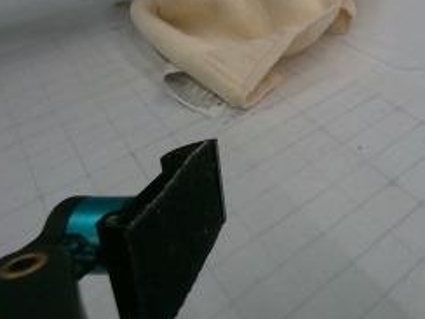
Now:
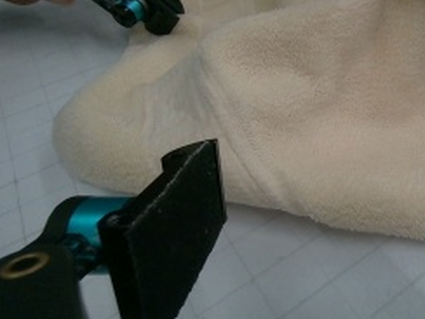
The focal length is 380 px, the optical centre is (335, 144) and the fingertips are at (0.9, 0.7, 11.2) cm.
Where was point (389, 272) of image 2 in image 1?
[362, 286]
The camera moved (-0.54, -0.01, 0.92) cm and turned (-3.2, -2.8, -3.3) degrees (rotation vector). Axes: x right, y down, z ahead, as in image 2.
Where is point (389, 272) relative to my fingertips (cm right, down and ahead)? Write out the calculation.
Same point in image 1: (362, 286)
Lens distortion: small
Without the rotation = (362, 286) rotated by (3.2, 2.8, 3.3) degrees = (373, 265)
Parallax in x = 373 − 389 = -16 px
Pixels from centre = 373 − 335 = 38 px
Depth = (focal length × move right − pixels from centre × move ahead) / parallax = (380 × (-0.54) − 38 × 0.92) / (-16) = (-205.2 − 34.96) / (-16) = -240.16 / (-16) = 15.0 cm
Right of the camera = (x − centre x) × depth / focal length = (389 − 335) × 15.0 / 380 = 2.1 cm
Down from the camera = (y − centre y) × depth / focal length = (272 − 144) × 15.0 / 380 = 5.1 cm
From the fingertips = (right, down, depth) − fingertips = (2.1, 5.1, 15.0) − (0.9, 0.7, 11.2) = (1.2, 4.4, 3.8) cm
Would the fingertips close on that exact spot? no
